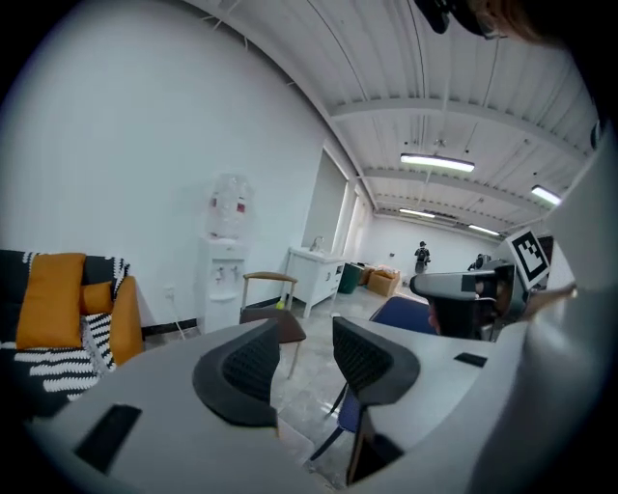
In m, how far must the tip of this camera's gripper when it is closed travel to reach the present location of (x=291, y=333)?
0.820

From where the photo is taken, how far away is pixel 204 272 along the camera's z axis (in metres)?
0.846

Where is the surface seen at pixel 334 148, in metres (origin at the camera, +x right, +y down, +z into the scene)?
(0.515, -1.712, 2.189)

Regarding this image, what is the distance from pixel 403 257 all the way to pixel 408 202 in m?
1.821

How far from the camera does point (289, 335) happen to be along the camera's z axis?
2.497ft

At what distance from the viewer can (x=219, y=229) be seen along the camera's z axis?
892 mm

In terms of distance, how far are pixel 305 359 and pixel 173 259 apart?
4.198ft

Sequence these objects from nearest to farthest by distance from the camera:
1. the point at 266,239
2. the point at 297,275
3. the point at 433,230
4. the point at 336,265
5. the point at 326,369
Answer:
the point at 326,369 < the point at 266,239 < the point at 297,275 < the point at 336,265 < the point at 433,230

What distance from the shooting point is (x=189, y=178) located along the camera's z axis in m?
0.783

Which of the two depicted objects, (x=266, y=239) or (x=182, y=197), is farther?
(x=266, y=239)

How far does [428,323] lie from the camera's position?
0.520 metres

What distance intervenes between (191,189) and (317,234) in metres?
2.026

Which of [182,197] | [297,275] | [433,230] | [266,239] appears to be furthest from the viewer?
[433,230]

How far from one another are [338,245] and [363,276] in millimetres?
1046

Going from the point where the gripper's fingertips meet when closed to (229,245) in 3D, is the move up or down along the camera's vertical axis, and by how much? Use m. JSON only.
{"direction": "up", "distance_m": 0.065}

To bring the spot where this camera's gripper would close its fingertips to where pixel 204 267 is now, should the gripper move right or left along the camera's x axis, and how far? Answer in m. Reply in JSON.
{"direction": "left", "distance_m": 0.675}

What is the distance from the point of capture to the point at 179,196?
0.758 m

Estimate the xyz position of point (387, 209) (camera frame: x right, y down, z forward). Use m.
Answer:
(2.919, -1.322, 4.622)

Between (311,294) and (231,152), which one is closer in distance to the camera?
(231,152)

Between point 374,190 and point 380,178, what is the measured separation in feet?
4.153

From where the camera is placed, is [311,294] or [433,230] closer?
[311,294]

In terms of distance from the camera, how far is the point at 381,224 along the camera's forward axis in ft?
15.428

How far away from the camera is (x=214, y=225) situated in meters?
0.887

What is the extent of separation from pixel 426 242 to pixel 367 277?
2.600m

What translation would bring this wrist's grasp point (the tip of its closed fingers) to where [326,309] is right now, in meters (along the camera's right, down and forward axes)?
(0.316, 0.853, 1.902)

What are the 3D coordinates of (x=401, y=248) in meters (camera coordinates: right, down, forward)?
(3.268, 0.039, 4.394)

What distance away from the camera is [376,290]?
10.648 feet
